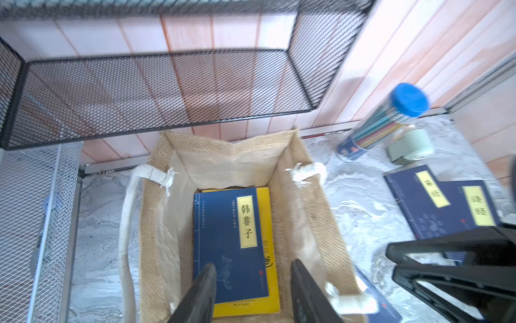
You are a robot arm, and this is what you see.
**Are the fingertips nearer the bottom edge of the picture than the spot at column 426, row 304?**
No.

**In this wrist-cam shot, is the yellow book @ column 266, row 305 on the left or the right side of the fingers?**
right

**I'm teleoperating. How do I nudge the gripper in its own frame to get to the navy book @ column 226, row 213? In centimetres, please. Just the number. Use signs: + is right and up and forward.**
-5.4, -15.7, 22.0

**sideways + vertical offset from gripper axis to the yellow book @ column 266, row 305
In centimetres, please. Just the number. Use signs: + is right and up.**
2.2, -25.1

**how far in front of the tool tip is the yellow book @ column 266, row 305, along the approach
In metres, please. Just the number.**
0.112

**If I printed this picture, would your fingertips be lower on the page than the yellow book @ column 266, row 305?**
No.

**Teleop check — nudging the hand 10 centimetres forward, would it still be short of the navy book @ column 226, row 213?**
Yes.

